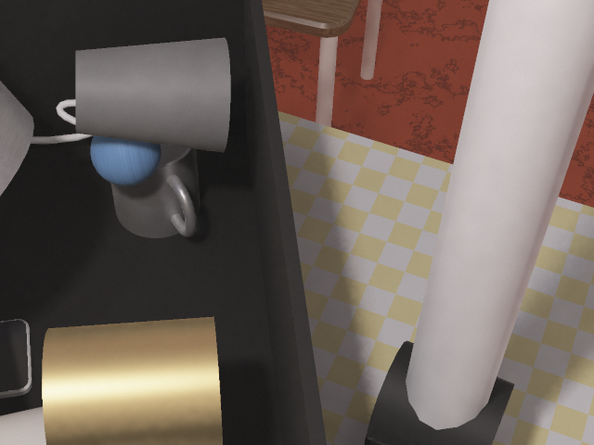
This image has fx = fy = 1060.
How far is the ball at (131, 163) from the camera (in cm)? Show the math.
Real size ≈ 5.2 cm
Opposite edges: (90, 158), (156, 166)
Size in the image = √((156 - 90)² + (166 - 158)²) = 66 px
Distance = focal length · real size / size in the image = 1060 · 5.2 / 66 = 83.5 cm
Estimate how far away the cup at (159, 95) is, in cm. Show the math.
Real size ≈ 11.3 cm
Opposite edges: (75, 95), (229, 95)
Size in the image = 229 - 75 = 154 px
Distance = focal length · real size / size in the image = 1060 · 11.3 / 154 = 77.8 cm
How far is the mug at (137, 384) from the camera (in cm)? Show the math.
Real size ≈ 10.9 cm
Opposite edges: (41, 389), (219, 380)
Size in the image = √((219 - 41)² + (389 - 380)²) = 178 px
Distance = focal length · real size / size in the image = 1060 · 10.9 / 178 = 64.9 cm
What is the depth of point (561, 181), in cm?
54.3
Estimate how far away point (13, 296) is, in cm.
91.8
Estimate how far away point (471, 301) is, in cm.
60.4
